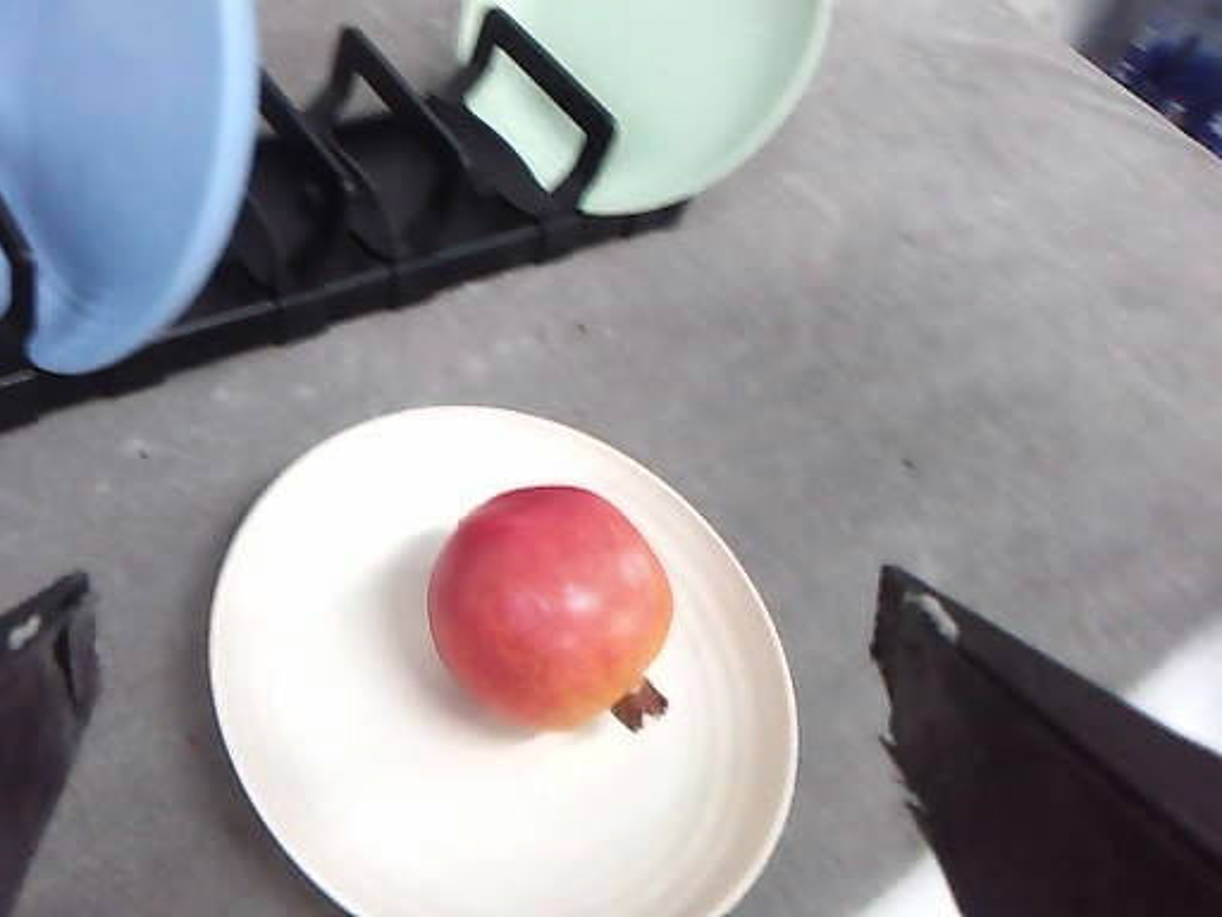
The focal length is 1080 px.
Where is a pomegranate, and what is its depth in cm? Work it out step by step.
Location: (552, 602)
Opposite edges: (428, 607), (674, 607)
Size in pixels = 674 − 428 = 246 px
Actual size ≈ 8.3 cm
Depth = focal length × actual size ÷ size in pixels = 1080 × 8.3 ÷ 246 = 36.4 cm
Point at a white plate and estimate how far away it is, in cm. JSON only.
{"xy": [342, 777], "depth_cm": 35.0}
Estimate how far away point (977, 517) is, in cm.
51.2
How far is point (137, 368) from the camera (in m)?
0.43
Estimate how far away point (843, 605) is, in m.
0.46
